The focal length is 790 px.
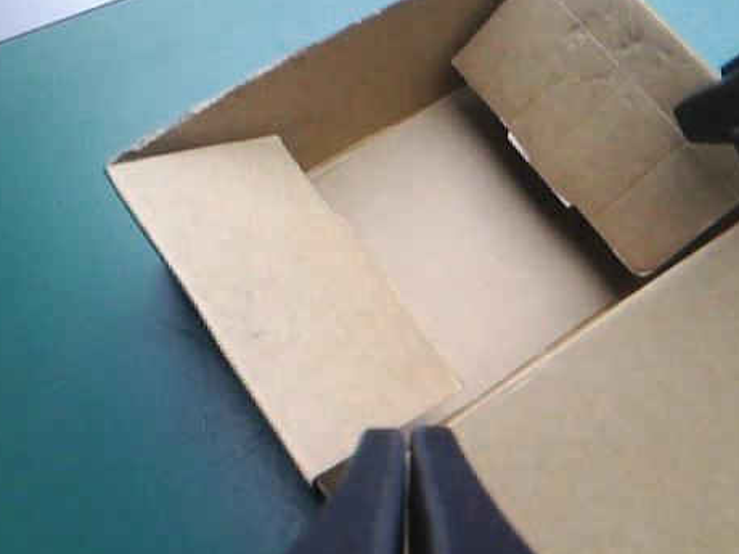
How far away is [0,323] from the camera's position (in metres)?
0.448

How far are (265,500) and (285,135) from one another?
19.6 centimetres

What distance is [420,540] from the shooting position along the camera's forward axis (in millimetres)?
94

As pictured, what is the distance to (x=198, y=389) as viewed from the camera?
43.4 centimetres

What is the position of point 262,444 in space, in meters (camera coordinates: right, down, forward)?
(-0.056, 0.088, 0.422)

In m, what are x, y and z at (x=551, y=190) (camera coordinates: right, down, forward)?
(0.109, -0.052, 0.472)

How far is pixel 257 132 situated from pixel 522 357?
0.190m

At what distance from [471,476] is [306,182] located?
0.345 meters

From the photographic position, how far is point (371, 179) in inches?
18.95

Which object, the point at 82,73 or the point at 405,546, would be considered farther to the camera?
the point at 82,73

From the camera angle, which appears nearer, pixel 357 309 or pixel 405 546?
pixel 405 546

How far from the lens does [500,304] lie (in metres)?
0.450

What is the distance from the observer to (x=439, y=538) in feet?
0.279

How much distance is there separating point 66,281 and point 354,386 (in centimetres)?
19.5

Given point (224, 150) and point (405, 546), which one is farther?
point (224, 150)

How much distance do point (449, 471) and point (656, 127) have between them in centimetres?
35.9

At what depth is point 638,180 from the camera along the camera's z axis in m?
0.425

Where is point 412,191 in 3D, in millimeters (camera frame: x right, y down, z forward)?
(26, -52, 478)

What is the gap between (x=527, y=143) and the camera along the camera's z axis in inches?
18.38

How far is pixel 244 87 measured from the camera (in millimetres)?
391

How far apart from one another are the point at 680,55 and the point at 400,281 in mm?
190
